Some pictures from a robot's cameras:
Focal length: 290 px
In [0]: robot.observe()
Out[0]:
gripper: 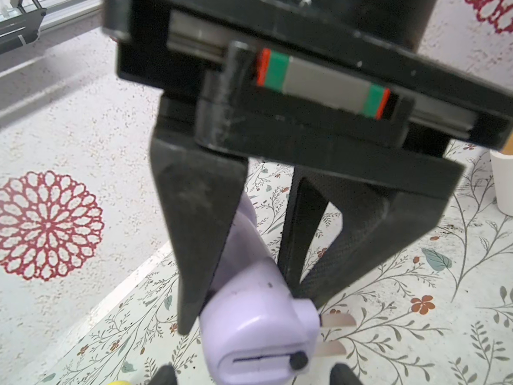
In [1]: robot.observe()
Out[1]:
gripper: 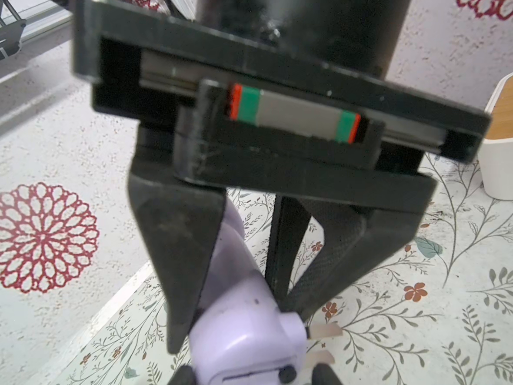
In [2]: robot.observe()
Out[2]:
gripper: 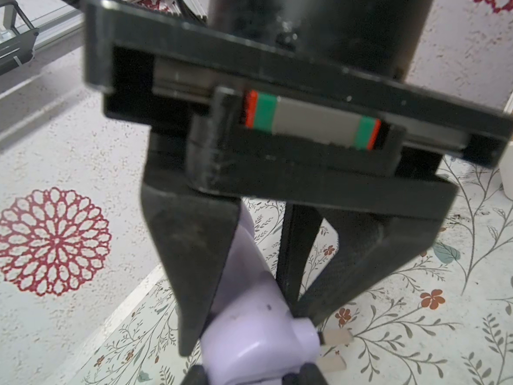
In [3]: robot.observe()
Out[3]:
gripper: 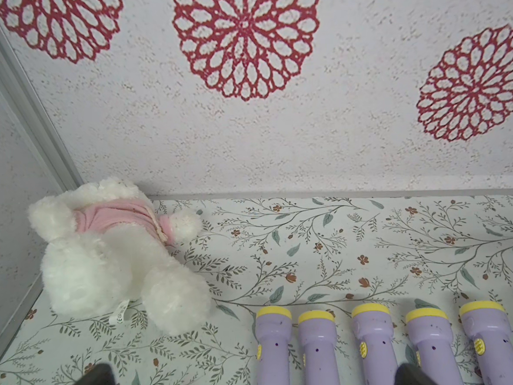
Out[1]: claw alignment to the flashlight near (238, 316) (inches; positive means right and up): [-0.3, 0.7]
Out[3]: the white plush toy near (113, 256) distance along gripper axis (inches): 6.9
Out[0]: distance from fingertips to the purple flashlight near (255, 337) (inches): 0.7
